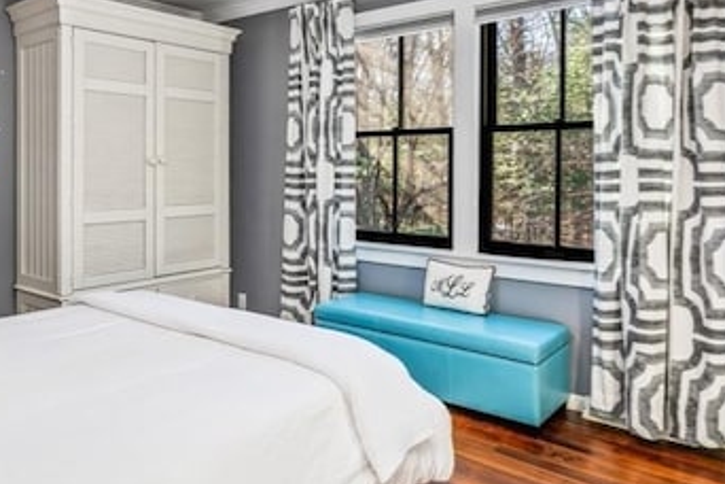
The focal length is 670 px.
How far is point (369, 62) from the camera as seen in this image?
4236mm

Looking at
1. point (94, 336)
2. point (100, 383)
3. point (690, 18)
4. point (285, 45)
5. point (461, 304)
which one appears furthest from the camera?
point (285, 45)

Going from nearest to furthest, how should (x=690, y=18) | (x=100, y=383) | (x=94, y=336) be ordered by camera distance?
(x=100, y=383)
(x=94, y=336)
(x=690, y=18)

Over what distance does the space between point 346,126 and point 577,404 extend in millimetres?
1991

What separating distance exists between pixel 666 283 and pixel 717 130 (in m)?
0.68

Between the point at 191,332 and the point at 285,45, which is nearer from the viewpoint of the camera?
the point at 191,332

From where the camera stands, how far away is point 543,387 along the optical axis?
10.5 feet

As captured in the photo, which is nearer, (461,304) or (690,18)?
(690,18)

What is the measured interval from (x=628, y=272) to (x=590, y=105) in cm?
87

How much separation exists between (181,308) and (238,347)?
1.75ft

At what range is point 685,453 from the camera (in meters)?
3.04

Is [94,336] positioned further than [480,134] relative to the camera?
No

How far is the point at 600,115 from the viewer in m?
3.22

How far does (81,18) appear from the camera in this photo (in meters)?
3.57

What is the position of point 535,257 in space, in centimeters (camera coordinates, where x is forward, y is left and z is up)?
(362, -90, -8)

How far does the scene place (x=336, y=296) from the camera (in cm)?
412

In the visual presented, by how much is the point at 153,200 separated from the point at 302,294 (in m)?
1.10

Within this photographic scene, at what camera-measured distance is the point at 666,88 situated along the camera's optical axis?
9.91ft

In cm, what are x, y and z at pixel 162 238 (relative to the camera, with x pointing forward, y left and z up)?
(415, 127, 2)

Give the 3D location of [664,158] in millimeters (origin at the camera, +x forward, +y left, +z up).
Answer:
(3045, -1312, 369)

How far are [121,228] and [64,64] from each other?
975 mm

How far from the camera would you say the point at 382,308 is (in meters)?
3.70

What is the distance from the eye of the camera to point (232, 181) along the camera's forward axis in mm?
4781
